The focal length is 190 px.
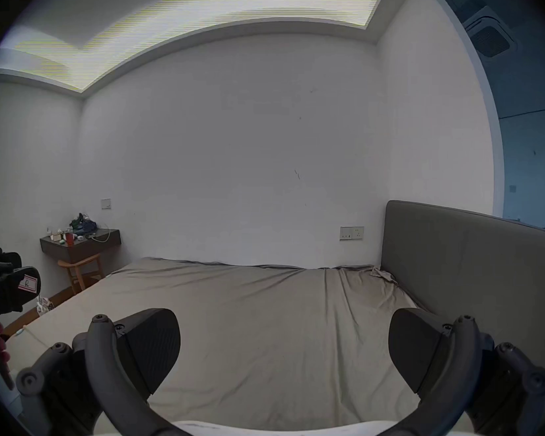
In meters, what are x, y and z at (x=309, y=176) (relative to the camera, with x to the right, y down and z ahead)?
(0.243, -0.271, 1.199)

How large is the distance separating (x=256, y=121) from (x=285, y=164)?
362 mm

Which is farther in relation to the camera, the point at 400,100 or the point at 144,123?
the point at 144,123

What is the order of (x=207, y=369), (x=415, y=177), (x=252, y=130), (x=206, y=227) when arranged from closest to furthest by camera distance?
1. (x=207, y=369)
2. (x=415, y=177)
3. (x=252, y=130)
4. (x=206, y=227)

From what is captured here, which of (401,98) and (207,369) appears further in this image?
(401,98)

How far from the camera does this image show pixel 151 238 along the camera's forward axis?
1.369 metres

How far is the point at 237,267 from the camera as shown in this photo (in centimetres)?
129.5

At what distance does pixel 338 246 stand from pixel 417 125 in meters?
0.954

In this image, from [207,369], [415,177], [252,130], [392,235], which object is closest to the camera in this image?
[207,369]

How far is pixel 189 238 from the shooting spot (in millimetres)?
1335

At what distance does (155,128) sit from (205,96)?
1.574ft

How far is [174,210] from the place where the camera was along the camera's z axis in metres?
1.310

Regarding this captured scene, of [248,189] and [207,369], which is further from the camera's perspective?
[248,189]

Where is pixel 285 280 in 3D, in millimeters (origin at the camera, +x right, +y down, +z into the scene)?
(76, 383, 1099)

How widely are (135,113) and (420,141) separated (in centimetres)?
214.7

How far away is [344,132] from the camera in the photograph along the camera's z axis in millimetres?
1132

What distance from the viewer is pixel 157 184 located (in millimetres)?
1290

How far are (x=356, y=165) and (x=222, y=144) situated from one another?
0.929 meters

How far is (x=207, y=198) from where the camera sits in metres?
1.275

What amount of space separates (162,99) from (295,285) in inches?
67.57

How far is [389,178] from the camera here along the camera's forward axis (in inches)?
45.21

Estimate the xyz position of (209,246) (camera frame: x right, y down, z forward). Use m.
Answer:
(-0.465, 0.211, 1.331)

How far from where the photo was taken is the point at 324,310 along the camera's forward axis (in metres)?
0.787
